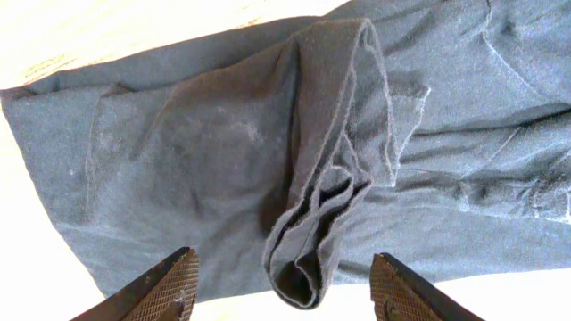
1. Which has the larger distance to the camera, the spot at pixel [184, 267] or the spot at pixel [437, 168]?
the spot at pixel [437, 168]
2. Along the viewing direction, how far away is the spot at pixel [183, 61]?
16.3 centimetres
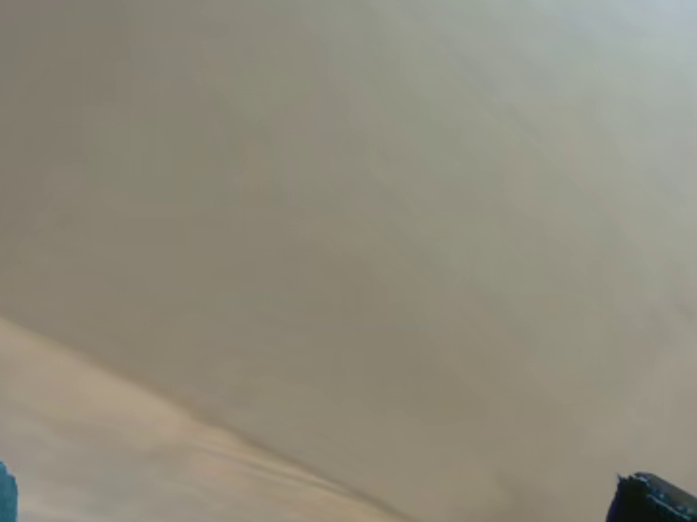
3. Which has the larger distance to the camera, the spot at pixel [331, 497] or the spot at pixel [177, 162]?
the spot at pixel [331, 497]
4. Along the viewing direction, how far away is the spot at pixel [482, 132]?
54.3 centimetres
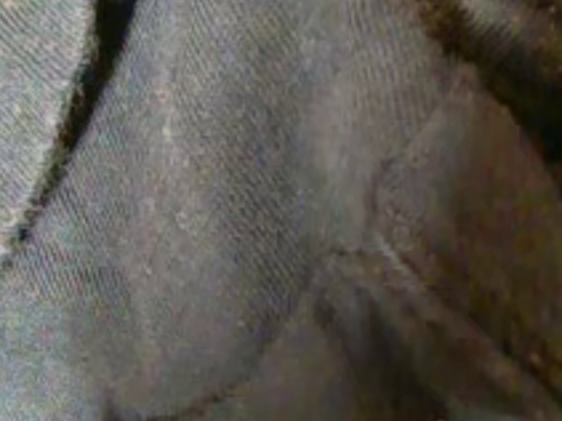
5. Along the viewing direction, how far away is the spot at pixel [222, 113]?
7.9 centimetres
